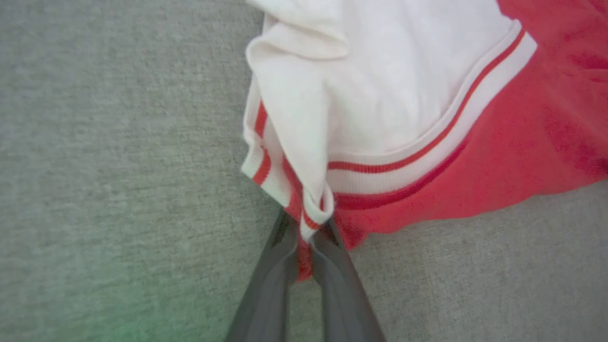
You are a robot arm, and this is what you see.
More than 180 mm between the camera and pixel (x=206, y=82)? Write 1 for yes and 0 for no. 0
Which is at less depth: pixel (x=208, y=259) or pixel (x=578, y=160)? Tell me briefly. Comparing pixel (x=208, y=259) and pixel (x=578, y=160), the smaller distance from the camera belongs to pixel (x=208, y=259).
Tell me if pixel (x=459, y=298) is beyond 60 mm from the camera. Write 1 for yes and 0 for no. 1
Measure pixel (x=206, y=82) to pixel (x=512, y=172), straight line. Tell me briefly. The distance separating pixel (x=206, y=82) and pixel (x=512, y=172) is roughly 138 mm.
I want the one farther from the camera, pixel (x=512, y=172) or pixel (x=287, y=190). Tell me briefly. Seen from the camera, of pixel (x=512, y=172) and pixel (x=287, y=190) the further one is pixel (x=512, y=172).
Distance of pixel (x=327, y=51) from the lens? Tell me briefly. The camera is separated from pixel (x=327, y=51) by 93 mm.
need distance pixel (x=327, y=51) to pixel (x=459, y=298)
Tell me briefly. The distance separating pixel (x=327, y=51) and pixel (x=459, y=298) is roughly 119 mm.
